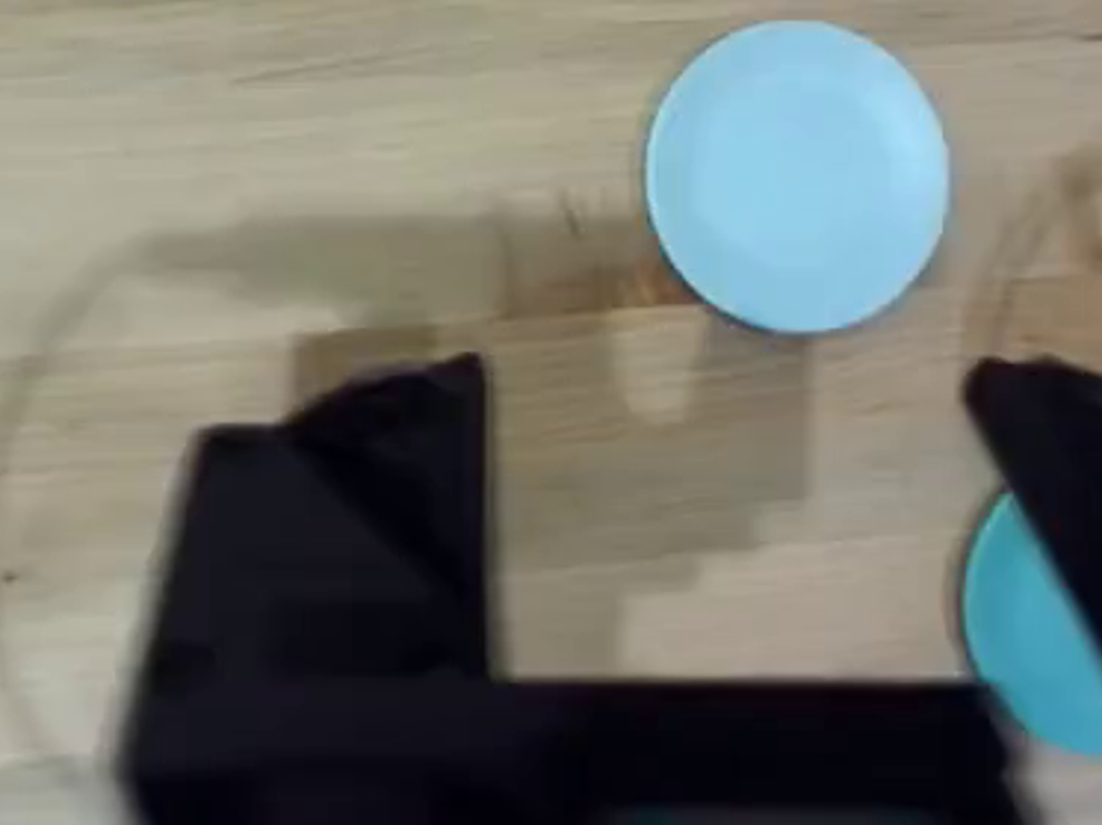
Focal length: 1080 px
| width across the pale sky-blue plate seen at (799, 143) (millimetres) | 114 |
